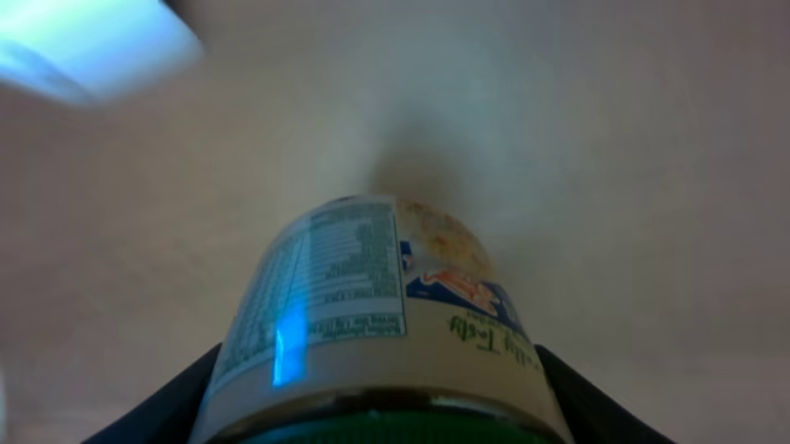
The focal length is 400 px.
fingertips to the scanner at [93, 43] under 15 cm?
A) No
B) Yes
A) No
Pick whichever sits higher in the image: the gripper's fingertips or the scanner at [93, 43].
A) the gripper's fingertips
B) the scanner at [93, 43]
B) the scanner at [93, 43]
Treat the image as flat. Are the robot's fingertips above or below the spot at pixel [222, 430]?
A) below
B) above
B) above
